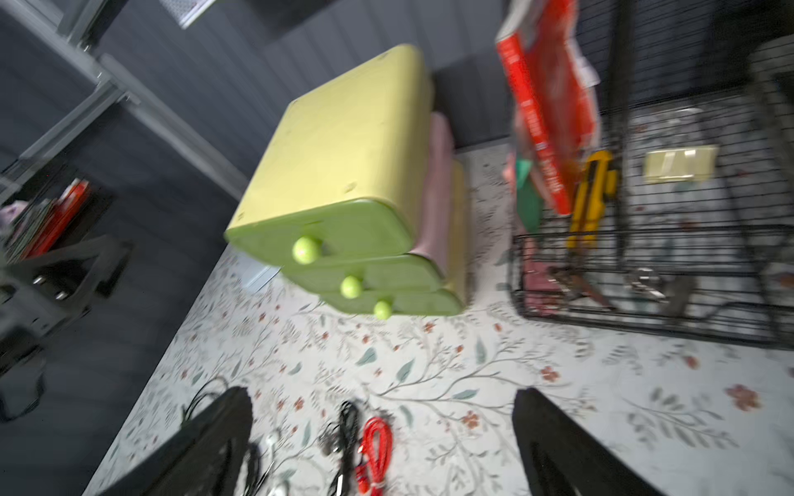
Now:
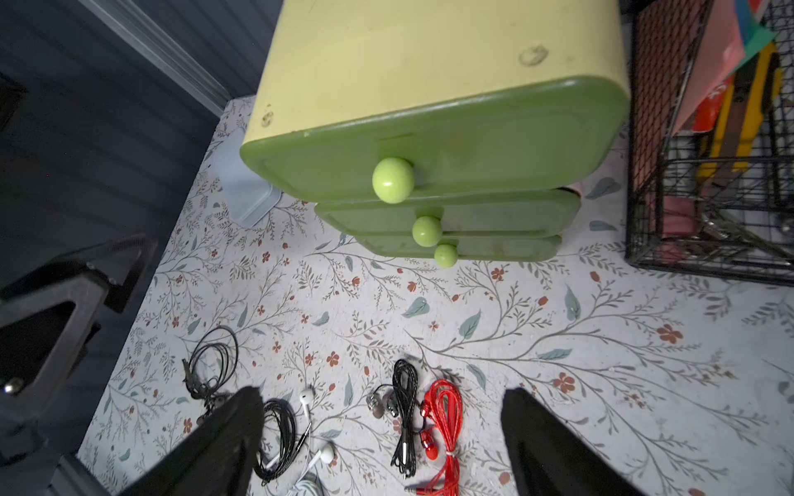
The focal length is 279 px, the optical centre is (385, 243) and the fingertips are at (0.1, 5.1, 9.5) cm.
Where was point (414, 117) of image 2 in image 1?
[302, 216]
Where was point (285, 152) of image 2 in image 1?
[249, 234]
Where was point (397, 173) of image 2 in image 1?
[308, 245]
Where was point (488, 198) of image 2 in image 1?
[374, 261]
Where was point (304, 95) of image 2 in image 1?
[261, 203]
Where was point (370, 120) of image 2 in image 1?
[285, 217]
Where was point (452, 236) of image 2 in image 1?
[376, 292]
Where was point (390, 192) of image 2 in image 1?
[304, 257]
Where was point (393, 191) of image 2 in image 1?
[307, 256]
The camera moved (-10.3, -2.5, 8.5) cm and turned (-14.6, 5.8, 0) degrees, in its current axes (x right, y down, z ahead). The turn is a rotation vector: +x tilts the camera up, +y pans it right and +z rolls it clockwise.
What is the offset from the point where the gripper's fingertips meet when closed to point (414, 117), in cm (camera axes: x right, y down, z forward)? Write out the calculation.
Same point in image 1: (302, 216)
Lens distortion: small
Without the rotation = (302, 216) rotated by (14.6, -5.8, 0) degrees = (264, 138)
Parallax in x = 264 - 414 = -150 px
Pixels from centre = 264 - 385 = -121 px
Depth = (focal length · move right - pixels from centre · move ahead) / parallax = (279 · (-10.3) - (-121) · 8.5) / (-150) = (-2873.7 - (-1028.5)) / (-150) = -1845.2 / (-150) = 12.3 cm
Right of the camera ≈ 1.3 cm
Down from the camera ≈ -5.2 cm
From the fingertips = (right, down, depth) - fingertips = (1.3, -5.2, 12.3) - (0.1, 5.1, 9.5) = (1.2, -10.3, 2.8) cm
Would the fingertips close on that exact spot? no
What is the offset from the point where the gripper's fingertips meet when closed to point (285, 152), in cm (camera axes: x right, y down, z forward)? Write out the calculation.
Same point in image 1: (249, 234)
Lens distortion: small
Without the rotation = (249, 234) rotated by (14.6, -5.8, 0) degrees = (205, 158)
Parallax in x = 205 - 285 = -80 px
Pixels from centre = 205 - 385 = -180 px
Depth = (focal length · move right - pixels from centre · move ahead) / parallax = (279 · (-10.3) - (-180) · 8.5) / (-80) = (-2873.7 - (-1530)) / (-80) = -1343.7 / (-80) = 16.8 cm
Right of the camera ≈ -6.0 cm
Down from the camera ≈ -5.1 cm
From the fingertips = (right, down, depth) - fingertips = (-6.0, -5.1, 16.8) - (0.1, 5.1, 9.5) = (-6.1, -10.2, 7.3) cm
Would the fingertips close on that exact spot? no
